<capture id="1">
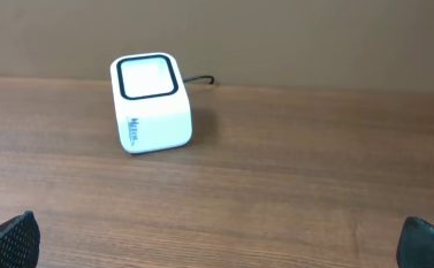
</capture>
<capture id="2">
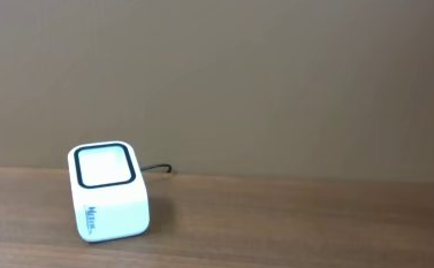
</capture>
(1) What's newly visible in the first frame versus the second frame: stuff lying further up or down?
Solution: down
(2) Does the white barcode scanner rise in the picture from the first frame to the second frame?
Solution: no
